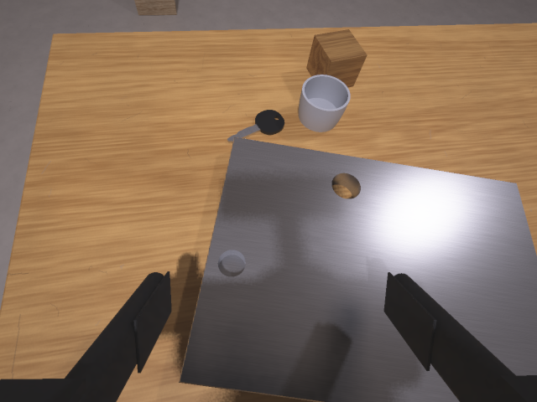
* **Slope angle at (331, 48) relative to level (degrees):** 0°
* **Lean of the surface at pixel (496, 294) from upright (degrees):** 90°
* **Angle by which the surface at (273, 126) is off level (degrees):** 1°
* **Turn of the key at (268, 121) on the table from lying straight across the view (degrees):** 33°
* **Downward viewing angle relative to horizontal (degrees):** 63°
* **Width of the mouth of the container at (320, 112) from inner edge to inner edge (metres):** 0.032 m
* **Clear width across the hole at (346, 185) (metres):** 0.019 m
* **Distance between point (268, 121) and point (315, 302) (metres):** 0.134 m
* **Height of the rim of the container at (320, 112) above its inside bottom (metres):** 0.020 m
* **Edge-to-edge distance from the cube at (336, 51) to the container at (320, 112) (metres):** 0.008 m
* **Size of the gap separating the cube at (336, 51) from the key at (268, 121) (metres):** 0.044 m
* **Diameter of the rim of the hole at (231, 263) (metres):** 0.015 m
